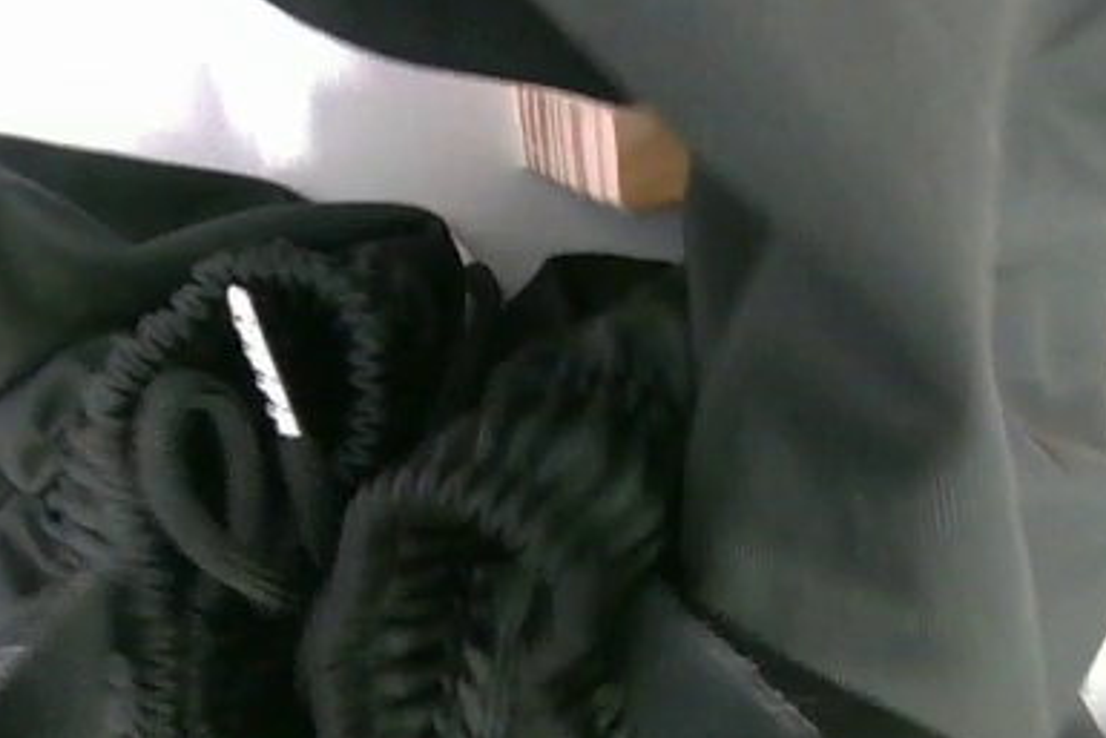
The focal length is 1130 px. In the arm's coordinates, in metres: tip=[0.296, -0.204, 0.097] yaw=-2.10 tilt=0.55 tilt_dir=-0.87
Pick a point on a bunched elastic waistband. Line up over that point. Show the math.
Bunched elastic waistband: at (386, 598)
Going straight down, the gripper lands at: (362, 598)
Gap right in the image ≈ -0.002 m
Gap up in the image ≈ 0.011 m
Image right, in the arm's axes = (cos(yaw), sin(yaw)) = (cos(-2.10), sin(-2.10)) = (-0.505, -0.863)
Image up, in the arm's axes = (-sin(yaw), cos(yaw)) = (0.863, -0.505)
Move = gap right × image right + gap up × image up = -0.002 × (-0.505, -0.863) + 0.011 × (0.863, -0.505) = (0.011, -0.004) m
Target = tip + move = (0.296, -0.204) + (0.011, -0.004) = (0.307, -0.208) m
Distance to move = √(0.011² + (-0.004)²) = 0.012 m
Lined up already (within 0.02 m)? 0.012 < 0.02, so yes
